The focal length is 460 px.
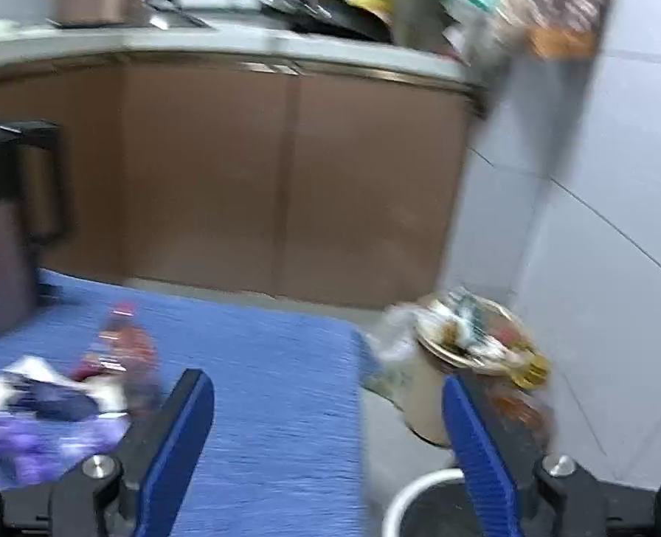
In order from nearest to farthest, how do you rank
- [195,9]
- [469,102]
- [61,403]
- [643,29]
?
[61,403]
[643,29]
[469,102]
[195,9]

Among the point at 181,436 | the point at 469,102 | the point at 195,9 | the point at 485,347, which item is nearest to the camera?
the point at 181,436

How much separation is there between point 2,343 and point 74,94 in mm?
604

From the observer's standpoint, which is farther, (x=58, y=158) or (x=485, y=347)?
(x=485, y=347)

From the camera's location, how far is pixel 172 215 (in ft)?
3.83

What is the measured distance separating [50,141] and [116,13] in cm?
104.3

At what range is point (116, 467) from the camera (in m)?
0.07

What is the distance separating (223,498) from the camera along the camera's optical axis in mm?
321

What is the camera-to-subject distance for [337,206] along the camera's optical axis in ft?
3.78

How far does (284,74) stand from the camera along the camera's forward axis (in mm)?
997

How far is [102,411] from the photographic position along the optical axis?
0.34m

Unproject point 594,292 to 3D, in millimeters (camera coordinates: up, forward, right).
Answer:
(-45, 708, 469)

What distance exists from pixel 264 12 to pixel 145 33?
303 mm

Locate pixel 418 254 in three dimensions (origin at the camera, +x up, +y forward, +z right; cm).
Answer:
(3.8, 121.0, 23.8)

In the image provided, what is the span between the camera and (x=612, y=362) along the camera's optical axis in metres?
0.63

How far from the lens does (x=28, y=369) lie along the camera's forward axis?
13.77 inches

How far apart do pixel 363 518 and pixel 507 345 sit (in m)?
0.69

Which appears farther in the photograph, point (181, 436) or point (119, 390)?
point (119, 390)

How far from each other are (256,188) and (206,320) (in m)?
0.66

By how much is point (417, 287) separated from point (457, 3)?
763 millimetres

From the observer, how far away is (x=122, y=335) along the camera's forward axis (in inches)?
14.56

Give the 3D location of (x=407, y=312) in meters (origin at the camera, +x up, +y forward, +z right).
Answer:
(-0.099, 1.005, 0.173)

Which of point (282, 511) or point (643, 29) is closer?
point (282, 511)
